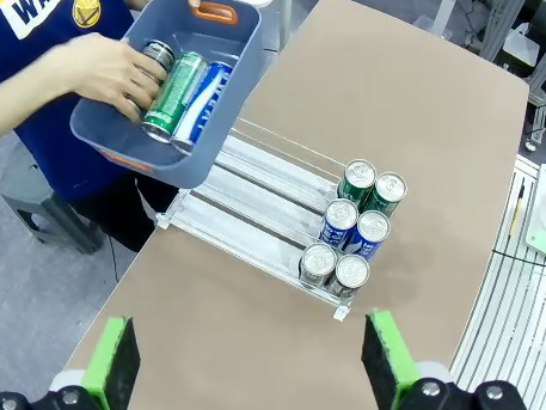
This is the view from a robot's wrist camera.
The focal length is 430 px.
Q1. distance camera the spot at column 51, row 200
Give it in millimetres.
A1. 1322 mm

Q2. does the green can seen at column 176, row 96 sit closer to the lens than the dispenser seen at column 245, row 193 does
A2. yes

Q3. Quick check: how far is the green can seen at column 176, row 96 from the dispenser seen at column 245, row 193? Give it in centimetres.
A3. 28.7 cm

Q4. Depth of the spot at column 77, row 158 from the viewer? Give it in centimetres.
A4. 76.2 cm

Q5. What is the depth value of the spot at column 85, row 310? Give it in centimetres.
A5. 157.9 cm

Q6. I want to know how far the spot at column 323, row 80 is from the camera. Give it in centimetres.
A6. 92.6 cm

